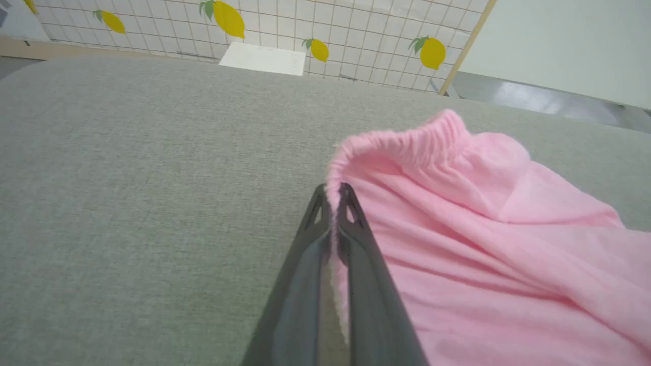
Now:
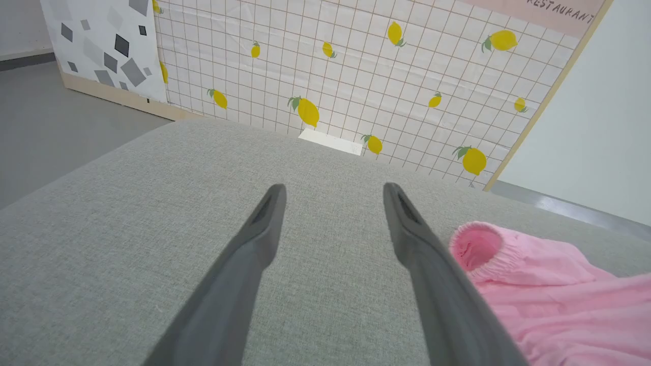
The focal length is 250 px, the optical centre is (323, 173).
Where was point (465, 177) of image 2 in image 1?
[424, 74]
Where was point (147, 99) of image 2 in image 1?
[25, 42]
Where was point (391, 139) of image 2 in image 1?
[337, 40]
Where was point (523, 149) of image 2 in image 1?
[486, 31]
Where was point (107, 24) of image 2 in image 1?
out of view
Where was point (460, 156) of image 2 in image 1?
[417, 50]
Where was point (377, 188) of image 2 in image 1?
[289, 120]
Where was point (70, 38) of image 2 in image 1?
out of view
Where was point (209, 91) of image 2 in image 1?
[95, 14]
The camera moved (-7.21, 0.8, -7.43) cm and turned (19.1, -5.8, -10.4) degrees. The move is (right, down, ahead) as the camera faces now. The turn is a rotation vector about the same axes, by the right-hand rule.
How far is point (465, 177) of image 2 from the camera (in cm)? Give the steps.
Match in image 1: (424, 74)
Lens distortion: small
With the camera's turn undone = (424, 74) rotated by (-19.1, 5.8, 10.4) degrees = (456, 181)
Disparity in x = 456 - 465 = -9 px, too small to triangulate
Depth by eye: about 87.2 cm
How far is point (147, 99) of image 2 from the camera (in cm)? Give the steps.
Match in image 1: (25, 42)
Lens distortion: too large to triangulate
Depth by eye: about 101.5 cm
